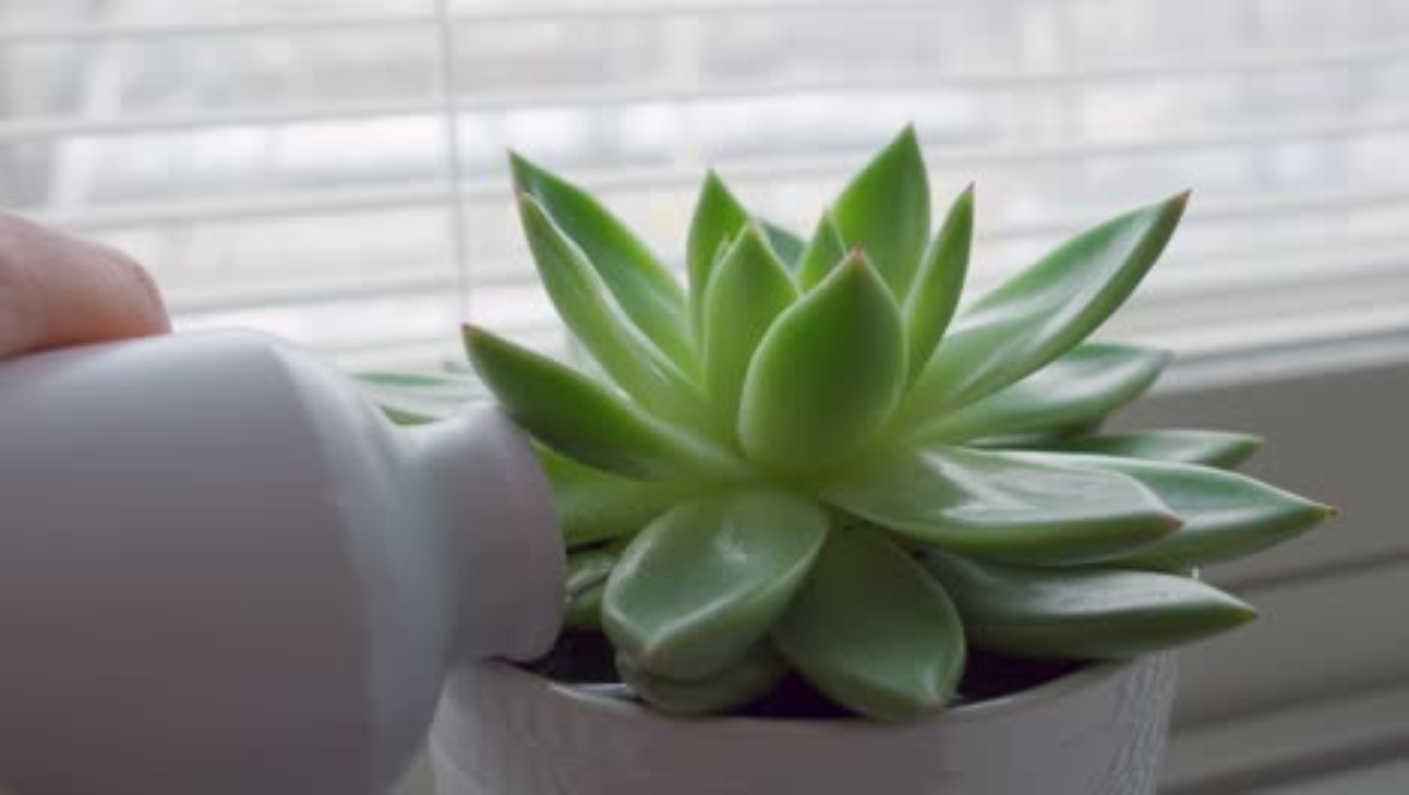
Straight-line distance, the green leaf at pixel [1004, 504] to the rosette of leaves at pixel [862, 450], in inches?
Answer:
About 1.3 in, straight-line.
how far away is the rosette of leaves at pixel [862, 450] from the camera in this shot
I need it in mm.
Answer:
I'd say 496 mm.
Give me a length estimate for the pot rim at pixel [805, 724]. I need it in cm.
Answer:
My estimate is 10.9 cm.
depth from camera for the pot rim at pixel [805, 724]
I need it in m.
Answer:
About 0.452 m.
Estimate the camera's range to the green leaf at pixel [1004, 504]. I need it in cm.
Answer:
I'd say 47.2 cm.
